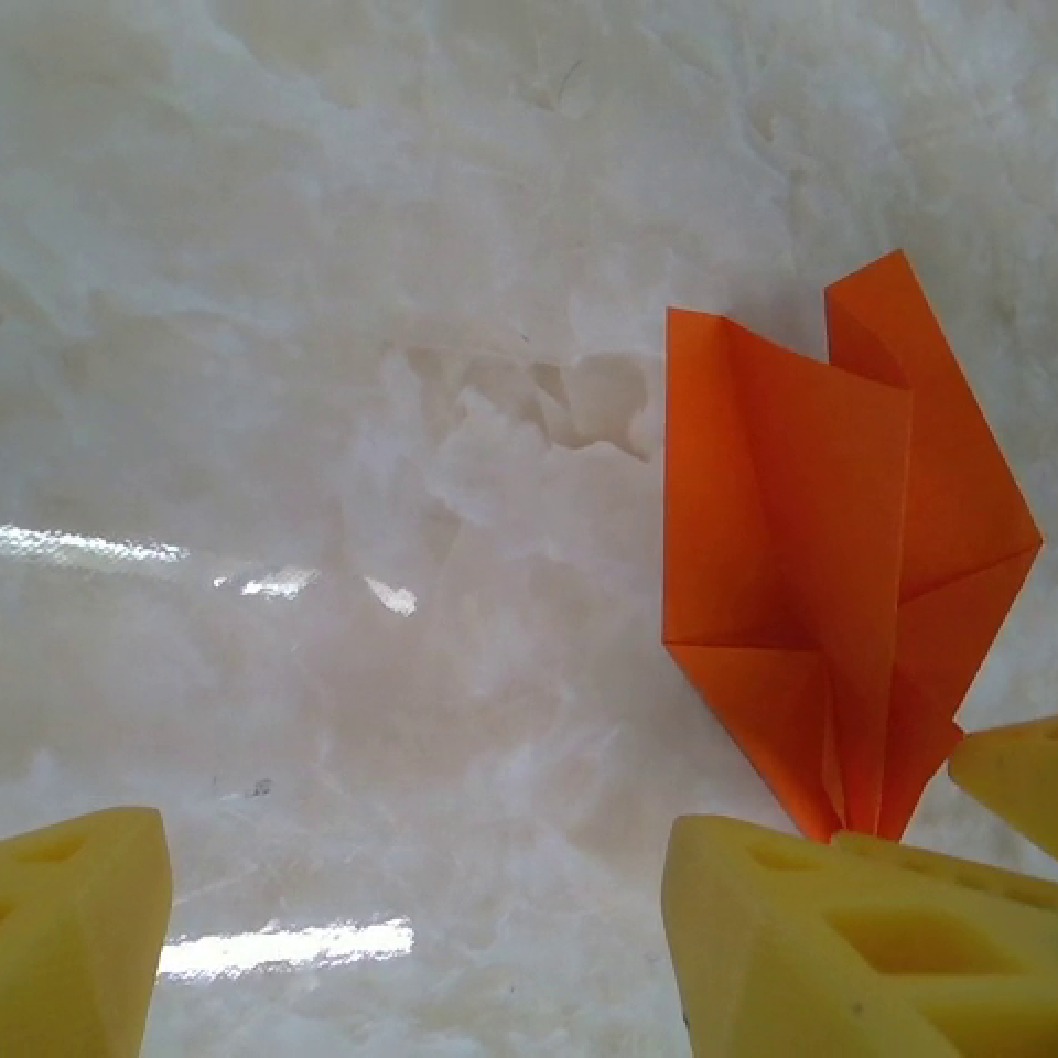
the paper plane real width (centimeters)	10.5
